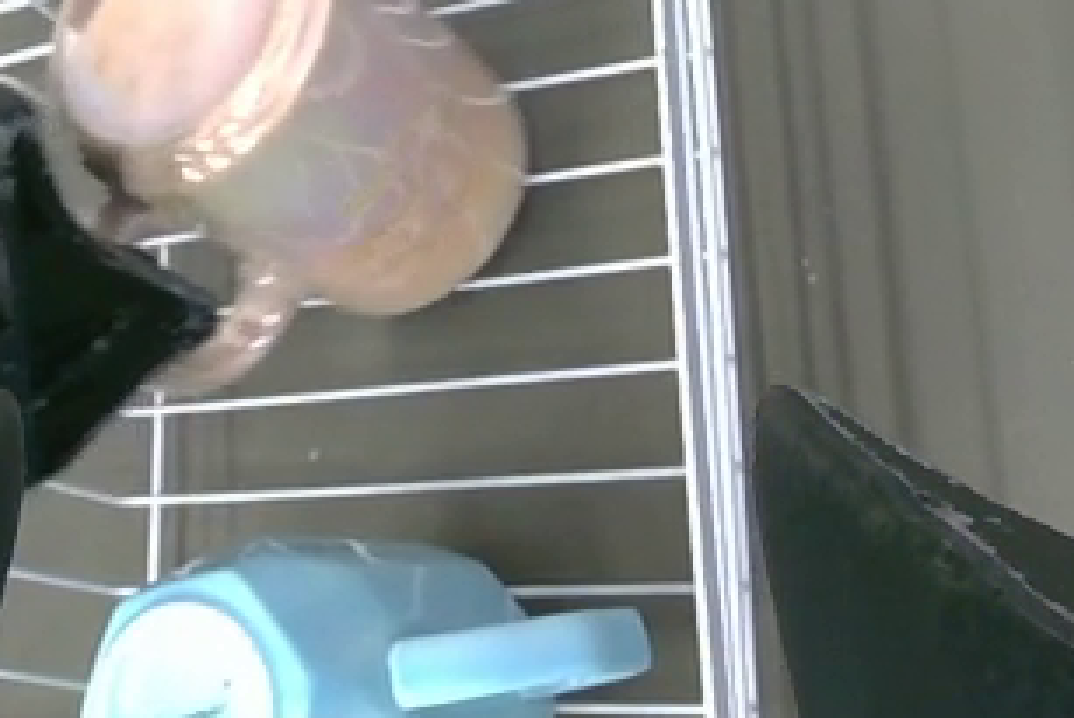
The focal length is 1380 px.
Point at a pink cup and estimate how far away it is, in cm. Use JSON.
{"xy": [295, 103], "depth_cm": 29.3}
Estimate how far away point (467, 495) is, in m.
0.42
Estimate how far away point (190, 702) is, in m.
0.29
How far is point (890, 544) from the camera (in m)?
0.11
